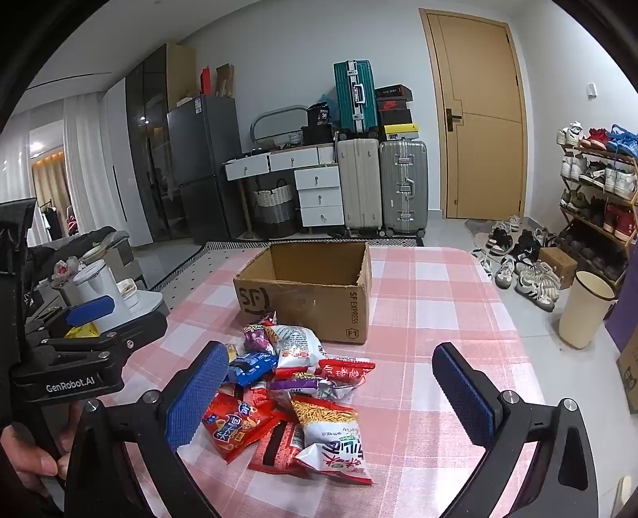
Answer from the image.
**Question:** Tell me the distance between the camera and the surface at (497, 161).
**Answer:** That's 2.21 metres.

**Question:** closer to camera: the white noodle-snack bag at (331, 436) or the pink checked tablecloth at (440, 304)?
**Answer:** The white noodle-snack bag is closer.

**Question:** From this vantage point, how far off is the surface at (379, 338)?
**Answer:** The camera is 0.38 metres from the surface at (379, 338).

**Question:** Tell me if the surface at (343, 195) is farther away than the surface at (137, 162). Write 1 for yes and 0 for no.
**Answer:** 0

**Question:** Range to the surface at (191, 177)?
**Answer:** Around 2.47 metres.

**Question:** What's the z-distance of the surface at (218, 302) from the camera?
**Answer:** It's roughly 0.54 metres from the lens.

**Question:** I'd like the distance from the camera to the surface at (448, 240).
**Answer:** 2.03 metres from the camera.

